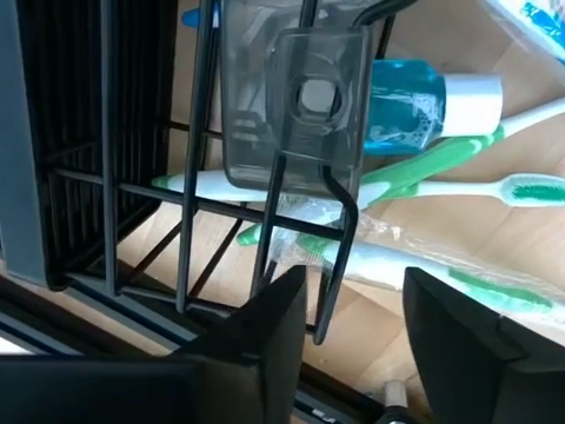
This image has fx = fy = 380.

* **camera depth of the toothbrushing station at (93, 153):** 0.126 meters
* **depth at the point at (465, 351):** 0.066 meters
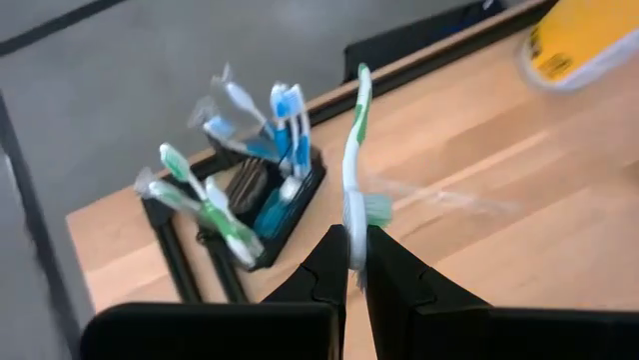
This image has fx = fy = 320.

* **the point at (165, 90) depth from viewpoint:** 1.384 meters
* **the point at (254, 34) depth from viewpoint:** 1.422 meters
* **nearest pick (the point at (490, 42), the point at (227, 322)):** The point at (227, 322)
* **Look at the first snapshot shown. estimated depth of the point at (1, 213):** 0.116 meters
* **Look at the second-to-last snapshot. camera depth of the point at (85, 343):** 0.231 meters
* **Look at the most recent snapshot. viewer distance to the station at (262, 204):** 0.403 meters
